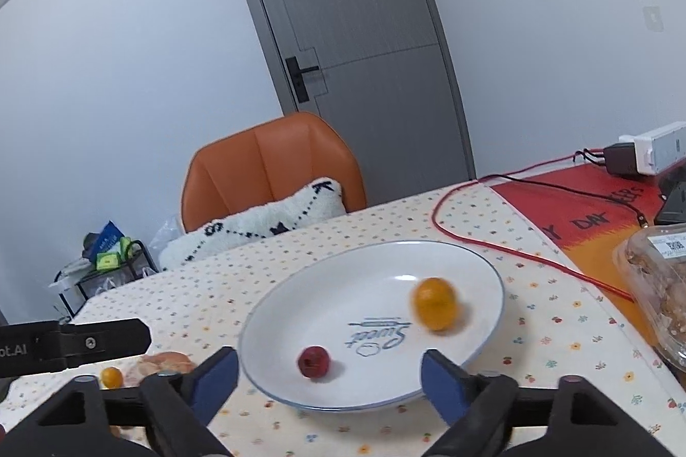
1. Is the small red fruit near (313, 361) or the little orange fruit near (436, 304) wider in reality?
little orange fruit
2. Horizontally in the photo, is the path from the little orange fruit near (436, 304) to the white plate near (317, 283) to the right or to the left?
left
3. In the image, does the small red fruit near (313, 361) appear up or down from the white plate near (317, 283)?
down
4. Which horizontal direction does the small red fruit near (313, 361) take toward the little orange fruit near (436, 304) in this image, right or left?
right
